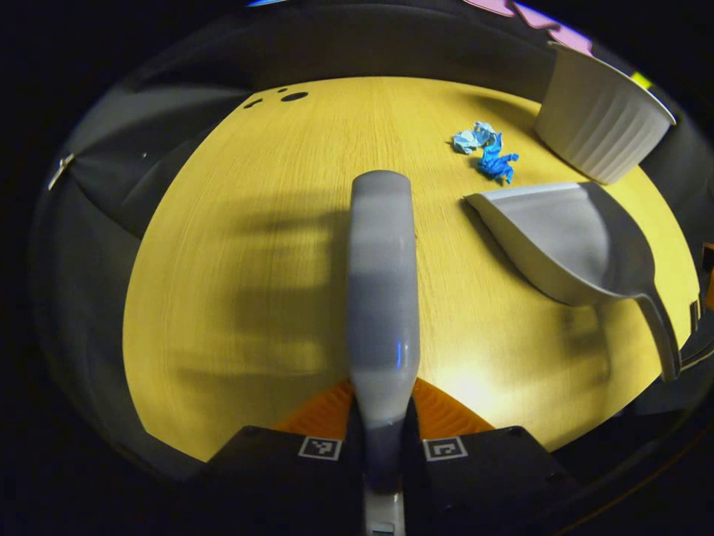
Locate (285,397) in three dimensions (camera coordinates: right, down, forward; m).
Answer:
(-0.052, 0.101, 0.138)

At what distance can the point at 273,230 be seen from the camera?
0.636 ft

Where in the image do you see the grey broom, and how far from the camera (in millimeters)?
(383,283), 107 millimeters

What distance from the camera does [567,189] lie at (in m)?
0.181

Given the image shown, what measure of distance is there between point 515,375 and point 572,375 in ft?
0.219

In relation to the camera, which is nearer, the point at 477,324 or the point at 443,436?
the point at 443,436

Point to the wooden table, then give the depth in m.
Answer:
(244,260), 0.184 m

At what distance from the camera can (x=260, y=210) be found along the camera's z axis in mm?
205

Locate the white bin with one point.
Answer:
(600, 118)

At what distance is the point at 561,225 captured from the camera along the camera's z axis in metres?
0.167

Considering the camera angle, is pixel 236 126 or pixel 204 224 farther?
pixel 236 126

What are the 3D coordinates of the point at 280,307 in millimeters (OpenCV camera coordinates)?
(-56, 32, 166)

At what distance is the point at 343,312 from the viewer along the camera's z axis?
0.161 metres

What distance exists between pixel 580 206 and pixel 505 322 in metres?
0.195

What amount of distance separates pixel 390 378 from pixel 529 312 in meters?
0.132

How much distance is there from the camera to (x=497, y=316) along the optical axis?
0.488 ft

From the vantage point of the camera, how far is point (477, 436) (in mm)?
58

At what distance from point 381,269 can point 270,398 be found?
0.430 feet

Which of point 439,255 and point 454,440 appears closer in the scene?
point 454,440

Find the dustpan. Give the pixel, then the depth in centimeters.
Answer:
(571, 246), 15.7 centimeters

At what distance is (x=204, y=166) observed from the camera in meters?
0.253
